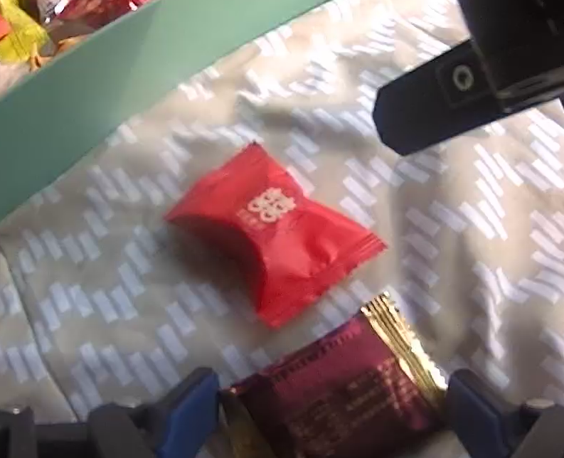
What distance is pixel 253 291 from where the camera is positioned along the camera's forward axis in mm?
175

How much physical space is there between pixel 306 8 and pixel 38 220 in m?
0.166

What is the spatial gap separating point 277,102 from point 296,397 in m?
0.135

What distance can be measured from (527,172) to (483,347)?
0.270 feet

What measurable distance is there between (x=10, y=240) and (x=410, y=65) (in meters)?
0.199

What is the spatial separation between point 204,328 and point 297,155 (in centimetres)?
8.2

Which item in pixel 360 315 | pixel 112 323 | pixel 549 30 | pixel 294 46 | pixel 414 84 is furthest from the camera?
pixel 294 46

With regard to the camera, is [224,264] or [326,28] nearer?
[224,264]

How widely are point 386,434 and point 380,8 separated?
8.40 inches

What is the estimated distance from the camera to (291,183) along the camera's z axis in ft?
0.625

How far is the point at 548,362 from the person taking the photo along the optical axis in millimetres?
148

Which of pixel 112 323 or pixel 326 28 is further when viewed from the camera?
pixel 326 28

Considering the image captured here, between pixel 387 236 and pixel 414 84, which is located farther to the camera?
pixel 387 236

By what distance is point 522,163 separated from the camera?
0.657ft

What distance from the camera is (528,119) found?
0.699ft

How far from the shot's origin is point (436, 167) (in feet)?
0.641

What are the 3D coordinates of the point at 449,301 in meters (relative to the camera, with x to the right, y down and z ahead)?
(0.055, 0.024, 0.166)

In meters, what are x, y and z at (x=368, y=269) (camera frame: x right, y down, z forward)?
(0.030, 0.014, 0.182)

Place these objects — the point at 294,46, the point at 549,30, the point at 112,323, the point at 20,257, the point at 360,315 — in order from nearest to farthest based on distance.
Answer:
the point at 549,30
the point at 360,315
the point at 112,323
the point at 20,257
the point at 294,46

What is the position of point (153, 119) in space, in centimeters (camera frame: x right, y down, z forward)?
(-5.7, -4.9, 22.7)

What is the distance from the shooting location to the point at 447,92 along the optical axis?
92 millimetres

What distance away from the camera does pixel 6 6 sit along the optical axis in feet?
0.928

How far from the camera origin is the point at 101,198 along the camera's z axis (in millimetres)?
216
